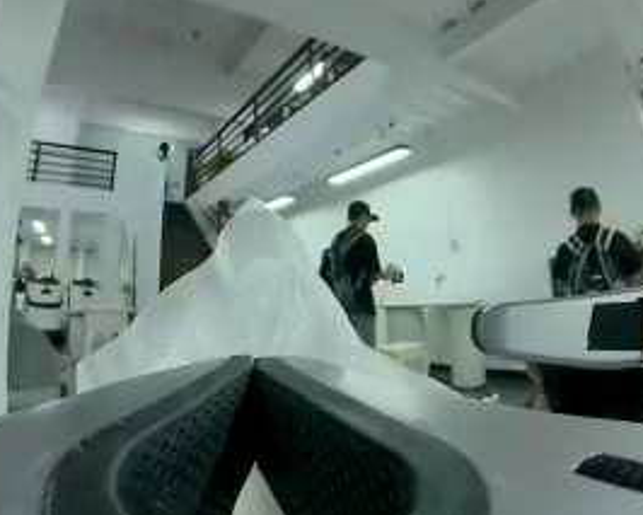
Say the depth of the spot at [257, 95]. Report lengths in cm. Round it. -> The depth is 460 centimetres.
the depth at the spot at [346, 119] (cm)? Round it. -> I'd estimate 311 centimetres.
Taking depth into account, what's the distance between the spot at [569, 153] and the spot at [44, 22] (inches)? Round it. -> approx 140 inches
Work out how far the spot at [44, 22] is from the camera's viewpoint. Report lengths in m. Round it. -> Depth: 0.85 metres.
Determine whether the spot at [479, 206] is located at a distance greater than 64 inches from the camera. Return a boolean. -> True
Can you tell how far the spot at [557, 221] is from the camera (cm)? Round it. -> The camera is 288 centimetres from the spot at [557, 221].
